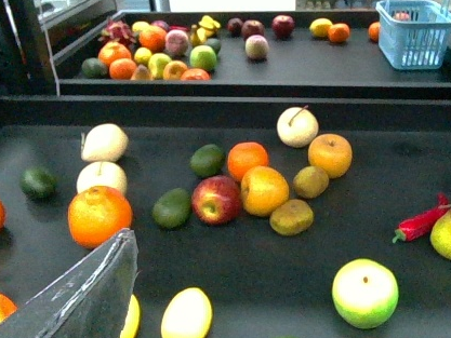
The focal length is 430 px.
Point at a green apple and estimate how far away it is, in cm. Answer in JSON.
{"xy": [365, 285], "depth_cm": 53.8}
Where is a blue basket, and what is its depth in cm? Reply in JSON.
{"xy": [413, 42], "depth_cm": 134.1}
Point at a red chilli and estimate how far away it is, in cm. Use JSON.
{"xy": [413, 228], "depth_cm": 68.4}
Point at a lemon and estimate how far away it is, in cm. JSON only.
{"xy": [319, 28], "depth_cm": 165.4}
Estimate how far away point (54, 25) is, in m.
1.361
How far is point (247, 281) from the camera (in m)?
0.623
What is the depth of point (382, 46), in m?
1.487
